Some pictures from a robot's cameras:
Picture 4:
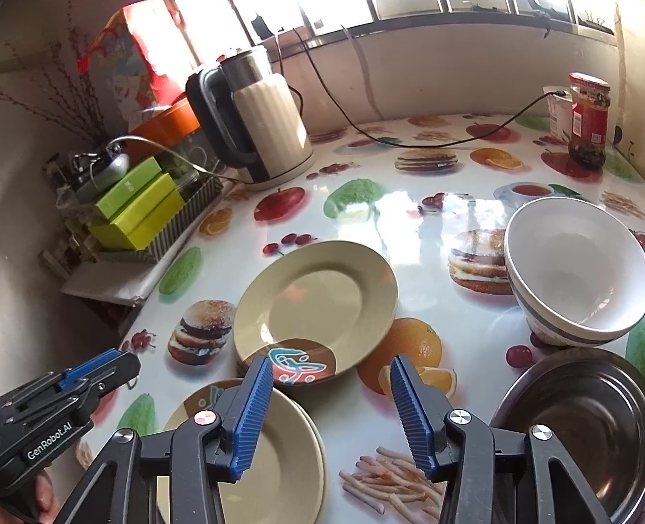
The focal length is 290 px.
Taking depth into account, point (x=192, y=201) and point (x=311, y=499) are 520 mm apart.
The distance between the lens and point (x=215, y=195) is 559 mm.
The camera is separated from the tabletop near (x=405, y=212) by 308 mm.
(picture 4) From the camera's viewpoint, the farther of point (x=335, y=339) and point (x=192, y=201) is point (x=192, y=201).
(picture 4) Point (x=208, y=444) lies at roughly 64 mm from the camera.
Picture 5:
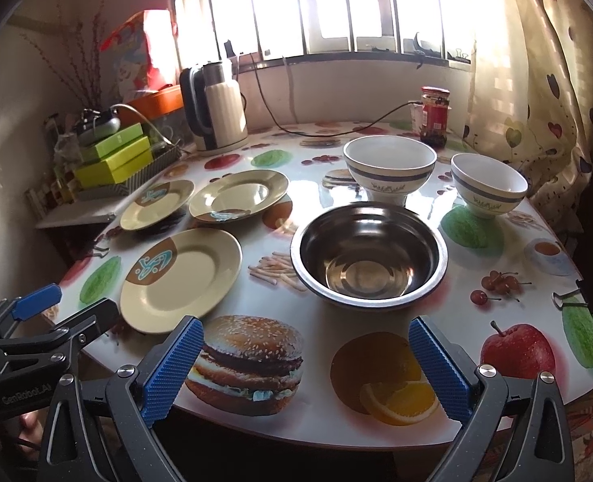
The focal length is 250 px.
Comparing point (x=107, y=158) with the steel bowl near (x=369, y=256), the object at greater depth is point (x=107, y=158).
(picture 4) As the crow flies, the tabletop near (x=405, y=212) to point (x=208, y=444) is 293 mm.
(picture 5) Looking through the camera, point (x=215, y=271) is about 241 mm away.
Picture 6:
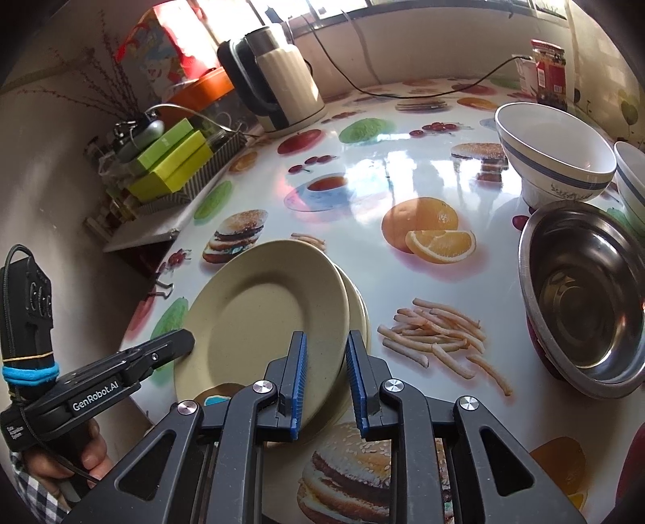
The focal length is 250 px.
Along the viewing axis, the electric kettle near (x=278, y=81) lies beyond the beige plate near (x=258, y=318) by 185 mm.
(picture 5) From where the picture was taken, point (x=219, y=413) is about 134 mm away.
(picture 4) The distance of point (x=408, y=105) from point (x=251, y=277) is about 479 mm.
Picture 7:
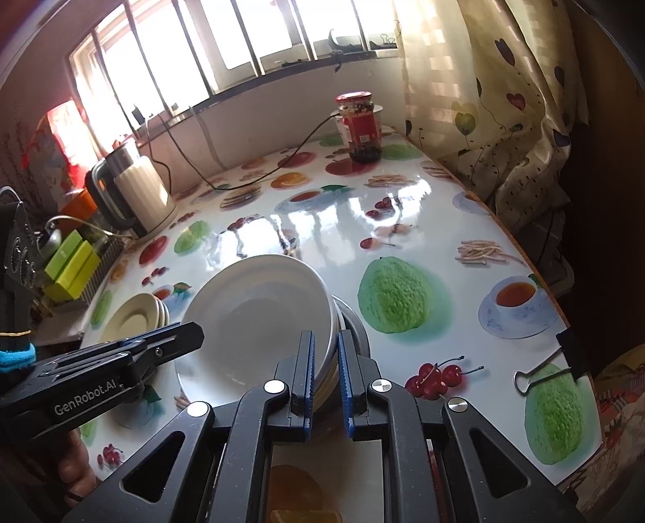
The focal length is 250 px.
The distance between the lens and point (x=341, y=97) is 358 mm.
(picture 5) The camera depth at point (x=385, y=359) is 152 mm.
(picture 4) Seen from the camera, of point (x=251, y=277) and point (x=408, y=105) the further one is point (x=408, y=105).
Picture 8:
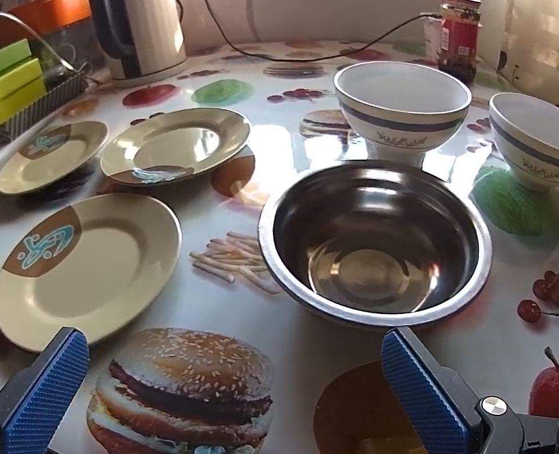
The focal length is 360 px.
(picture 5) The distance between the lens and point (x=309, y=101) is 673 mm.
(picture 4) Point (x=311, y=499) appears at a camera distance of 130 mm.
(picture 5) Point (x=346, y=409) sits 129 mm from the camera.
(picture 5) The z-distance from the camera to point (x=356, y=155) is 297 mm.
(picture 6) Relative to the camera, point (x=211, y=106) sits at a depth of 472 mm.
